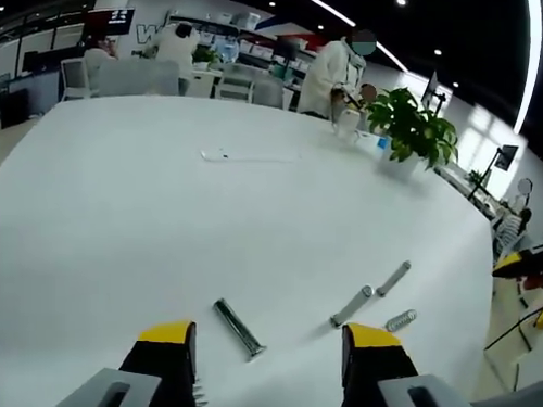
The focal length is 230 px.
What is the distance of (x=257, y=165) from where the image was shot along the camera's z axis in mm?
458

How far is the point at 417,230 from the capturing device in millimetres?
460

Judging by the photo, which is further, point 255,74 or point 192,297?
point 255,74

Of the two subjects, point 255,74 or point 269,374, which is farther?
point 255,74

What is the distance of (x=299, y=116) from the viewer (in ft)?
3.76

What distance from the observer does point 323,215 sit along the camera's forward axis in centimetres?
37.5

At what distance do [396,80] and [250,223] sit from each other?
21.658 ft

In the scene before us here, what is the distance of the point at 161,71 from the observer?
3.120ft

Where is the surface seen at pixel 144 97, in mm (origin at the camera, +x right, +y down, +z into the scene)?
(-494, -429, 737)

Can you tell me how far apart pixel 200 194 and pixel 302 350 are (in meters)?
0.24

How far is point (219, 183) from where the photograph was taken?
0.36 metres

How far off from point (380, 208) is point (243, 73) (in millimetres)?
2744

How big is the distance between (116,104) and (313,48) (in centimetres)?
614.2

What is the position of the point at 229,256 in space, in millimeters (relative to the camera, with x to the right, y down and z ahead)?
(-46, 57, 242)

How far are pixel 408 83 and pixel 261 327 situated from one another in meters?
6.61

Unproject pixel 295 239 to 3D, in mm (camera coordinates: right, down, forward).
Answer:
(32, 47, 301)

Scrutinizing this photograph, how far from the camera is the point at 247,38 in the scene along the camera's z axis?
442.4 centimetres

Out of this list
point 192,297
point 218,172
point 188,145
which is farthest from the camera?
point 188,145

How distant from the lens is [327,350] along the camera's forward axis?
17.7 cm

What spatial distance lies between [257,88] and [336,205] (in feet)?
7.86

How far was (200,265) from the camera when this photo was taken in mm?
219

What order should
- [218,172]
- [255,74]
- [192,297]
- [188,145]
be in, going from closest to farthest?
[192,297] → [218,172] → [188,145] → [255,74]

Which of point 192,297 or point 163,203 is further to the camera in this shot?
point 163,203
